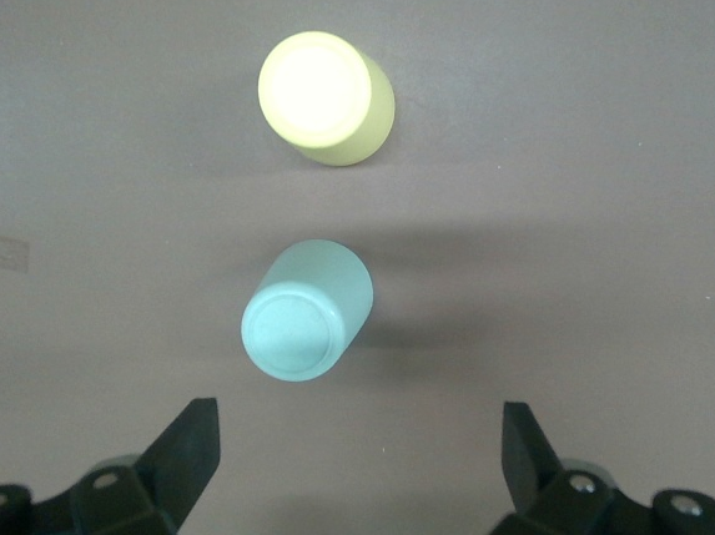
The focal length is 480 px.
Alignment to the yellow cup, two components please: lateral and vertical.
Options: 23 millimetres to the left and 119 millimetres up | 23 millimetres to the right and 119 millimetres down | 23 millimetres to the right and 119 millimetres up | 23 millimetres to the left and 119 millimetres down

23 millimetres to the left and 119 millimetres up

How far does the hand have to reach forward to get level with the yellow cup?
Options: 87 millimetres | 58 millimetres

87 millimetres

